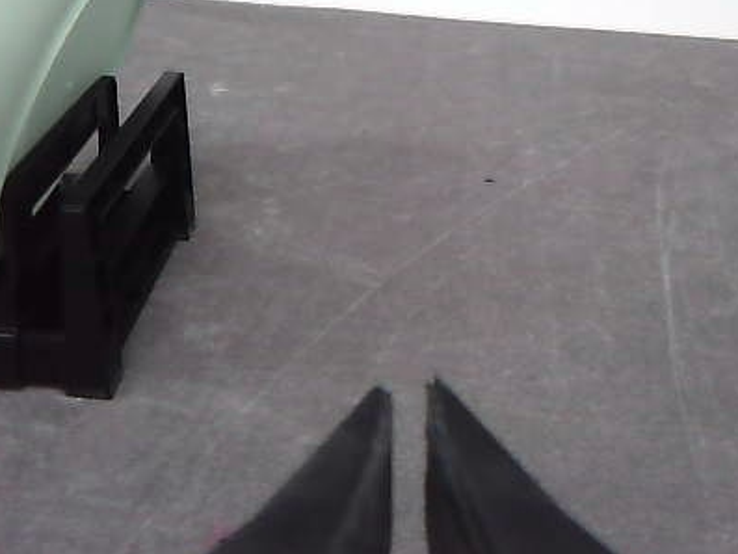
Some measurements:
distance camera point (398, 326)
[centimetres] 34.7 centimetres
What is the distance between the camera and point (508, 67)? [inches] 23.8 inches
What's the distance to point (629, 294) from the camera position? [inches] 14.7 inches
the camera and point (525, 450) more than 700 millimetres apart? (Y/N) N
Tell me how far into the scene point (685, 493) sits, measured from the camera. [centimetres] 28.1 centimetres
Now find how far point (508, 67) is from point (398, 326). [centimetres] 32.4 centimetres
